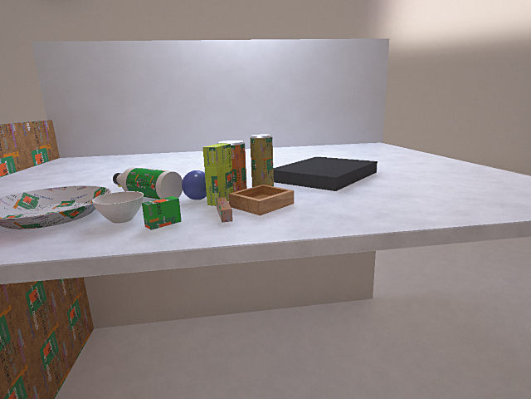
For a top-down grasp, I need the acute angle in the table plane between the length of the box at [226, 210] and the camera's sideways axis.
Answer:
76°
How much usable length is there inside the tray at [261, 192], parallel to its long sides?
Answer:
3 inches
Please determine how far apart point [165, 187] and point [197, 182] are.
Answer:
3 inches
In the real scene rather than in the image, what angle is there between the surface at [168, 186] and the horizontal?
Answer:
90°
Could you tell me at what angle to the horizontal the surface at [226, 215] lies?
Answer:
90°
